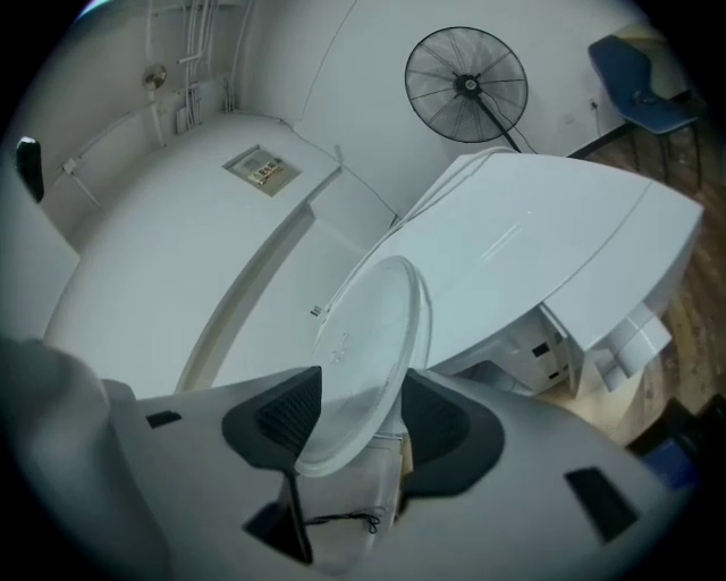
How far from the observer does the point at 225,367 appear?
0.824 metres

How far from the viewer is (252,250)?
962 millimetres

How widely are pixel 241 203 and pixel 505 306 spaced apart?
56.26 inches

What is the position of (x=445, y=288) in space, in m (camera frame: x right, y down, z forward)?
(0.058, 0.002, 0.116)

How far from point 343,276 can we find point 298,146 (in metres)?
1.357

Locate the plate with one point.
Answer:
(369,340)

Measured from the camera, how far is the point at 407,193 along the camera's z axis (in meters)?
1.531

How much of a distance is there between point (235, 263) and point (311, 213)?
758 millimetres

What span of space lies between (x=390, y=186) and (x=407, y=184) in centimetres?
17.0

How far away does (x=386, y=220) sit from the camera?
1.634 meters

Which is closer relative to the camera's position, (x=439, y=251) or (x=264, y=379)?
(x=264, y=379)

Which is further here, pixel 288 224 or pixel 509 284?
pixel 288 224

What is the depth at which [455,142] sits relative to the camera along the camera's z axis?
1.022 m

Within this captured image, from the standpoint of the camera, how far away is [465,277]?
103 mm

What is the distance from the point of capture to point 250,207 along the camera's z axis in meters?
1.008

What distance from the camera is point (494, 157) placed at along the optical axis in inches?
5.13

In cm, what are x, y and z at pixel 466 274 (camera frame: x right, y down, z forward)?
(6.8, -0.8, 10.3)

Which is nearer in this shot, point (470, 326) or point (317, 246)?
point (470, 326)
